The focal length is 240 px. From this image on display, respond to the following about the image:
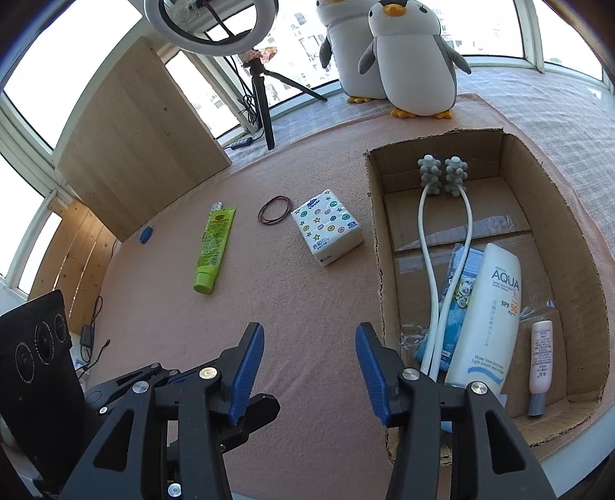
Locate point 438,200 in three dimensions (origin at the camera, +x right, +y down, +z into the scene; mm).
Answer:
(136, -69, 216)

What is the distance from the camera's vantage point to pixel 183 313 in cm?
31.8

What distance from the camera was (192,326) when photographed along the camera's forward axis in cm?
29.8

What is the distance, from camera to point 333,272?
242mm

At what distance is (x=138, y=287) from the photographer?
1.428ft

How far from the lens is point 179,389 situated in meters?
0.071

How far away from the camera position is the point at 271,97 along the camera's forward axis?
1.627 feet

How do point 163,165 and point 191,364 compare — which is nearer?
point 191,364

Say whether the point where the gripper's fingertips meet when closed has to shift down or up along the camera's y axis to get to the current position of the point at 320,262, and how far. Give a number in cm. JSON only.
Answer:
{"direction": "up", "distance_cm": 4.1}

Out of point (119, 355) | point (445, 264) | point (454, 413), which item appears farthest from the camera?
point (119, 355)

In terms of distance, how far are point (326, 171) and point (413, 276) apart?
203mm

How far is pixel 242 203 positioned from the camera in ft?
1.237

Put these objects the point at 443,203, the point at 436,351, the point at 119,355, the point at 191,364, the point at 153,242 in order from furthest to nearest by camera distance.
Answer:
the point at 153,242, the point at 119,355, the point at 191,364, the point at 443,203, the point at 436,351

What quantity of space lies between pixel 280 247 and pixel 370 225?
113 mm

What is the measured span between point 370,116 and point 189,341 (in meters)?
0.467

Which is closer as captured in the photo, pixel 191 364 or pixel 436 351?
pixel 436 351

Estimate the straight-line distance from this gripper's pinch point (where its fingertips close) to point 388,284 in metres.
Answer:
0.070

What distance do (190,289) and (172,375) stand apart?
0.234 meters

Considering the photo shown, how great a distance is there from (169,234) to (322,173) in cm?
36.7

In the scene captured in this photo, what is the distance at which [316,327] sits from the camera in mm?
222

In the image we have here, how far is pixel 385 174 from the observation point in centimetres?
22.9

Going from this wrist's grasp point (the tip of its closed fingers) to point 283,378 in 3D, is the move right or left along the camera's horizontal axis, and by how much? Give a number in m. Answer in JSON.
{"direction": "left", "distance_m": 0.025}

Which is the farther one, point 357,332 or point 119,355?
point 119,355

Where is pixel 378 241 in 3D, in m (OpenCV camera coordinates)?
(0.049, -0.018, 0.163)

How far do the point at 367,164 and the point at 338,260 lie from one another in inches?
3.99

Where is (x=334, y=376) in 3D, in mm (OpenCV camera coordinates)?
(23, 96, 192)

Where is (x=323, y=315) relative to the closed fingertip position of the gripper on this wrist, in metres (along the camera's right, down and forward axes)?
(0.013, 0.010, 0.095)
